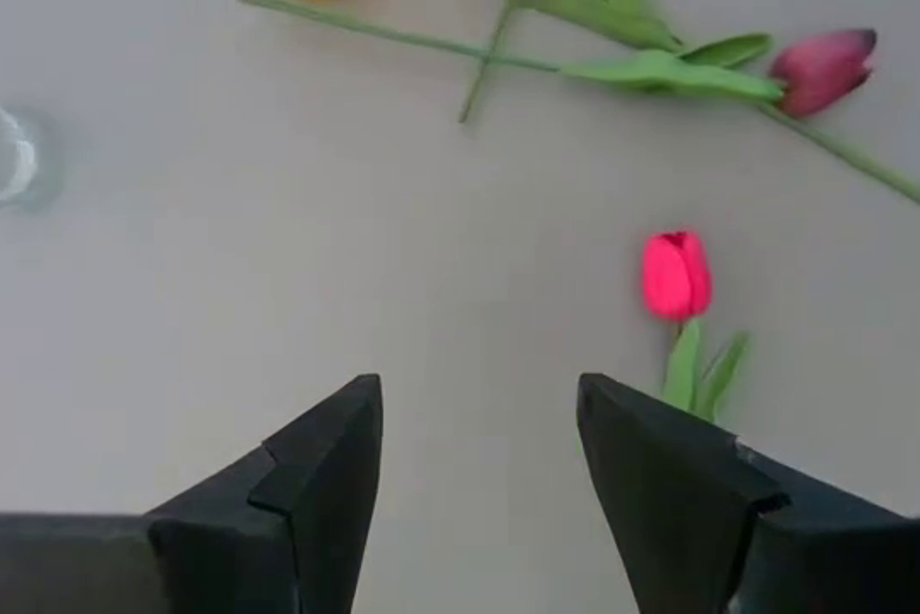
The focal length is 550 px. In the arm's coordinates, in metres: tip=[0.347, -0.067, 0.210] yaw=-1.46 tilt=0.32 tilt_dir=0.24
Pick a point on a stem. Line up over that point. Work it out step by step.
Stem: pixel (496, 41)
Where the gripper would land: (466, 335)
Offset right in the picture ≈ 0.018 m
Offset up in the picture ≈ 0.164 m
Picture right, in the arm's axes = (cos(yaw), sin(yaw)) = (cos(-1.46), sin(-1.46)) = (0.111, -0.994)
Picture up, in the arm's axes = (-sin(yaw), cos(yaw)) = (0.994, 0.111)
Move = offset right × picture right + offset up × picture up = 0.018 × (0.111, -0.994) + 0.164 × (0.994, 0.111) = (0.165, 0.000) m
New position = tip + move = (0.347, -0.067) + (0.165, 0.000) = (0.512, -0.067) m
Distance to move = √(0.165² + 0.000²) = 0.165 m
Lined up already (within 0.02 m)? 0.165 ≥ 0.02, so no
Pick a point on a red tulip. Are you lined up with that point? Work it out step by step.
Red tulip: pixel (822, 67)
Where the gripper would land: (466, 335)
Offset right in the picture ≈ 0.175 m
Offset up in the picture ≈ 0.133 m
Picture right, in the arm's axes = (cos(yaw), sin(yaw)) = (cos(-1.46), sin(-1.46)) = (0.111, -0.994)
Picture up, in the arm's axes = (-sin(yaw), cos(yaw)) = (0.994, 0.111)
Move = offset right × picture right + offset up × picture up = 0.175 × (0.111, -0.994) + 0.133 × (0.994, 0.111) = (0.152, -0.159) m
New position = tip + move = (0.347, -0.067) + (0.152, -0.159) = (0.499, -0.226) m
Distance to move = √(0.152² + (-0.159)²) = 0.220 m
Lined up (within 0.02 m)? 0.220 ≥ 0.02, so no
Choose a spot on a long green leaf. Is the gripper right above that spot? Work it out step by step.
Long green leaf: pixel (677, 369)
Where the gripper would land: (466, 335)
Offset right in the picture ≈ 0.113 m
Offset up in the picture ≈ -0.017 m
Picture right, in the arm's axes = (cos(yaw), sin(yaw)) = (cos(-1.46), sin(-1.46)) = (0.111, -0.994)
Picture up, in the arm's axes = (-sin(yaw), cos(yaw)) = (0.994, 0.111)
Move = offset right × picture right + offset up × picture up = 0.113 × (0.111, -0.994) + (-0.017) × (0.994, 0.111) = (-0.004, -0.114) m
New position = tip + move = (0.347, -0.067) + (-0.004, -0.114) = (0.343, -0.181) m
Distance to move = √((-0.004)² + (-0.114)²) = 0.114 m
Lined up (within 0.02 m)? 0.114 ≥ 0.02, so no
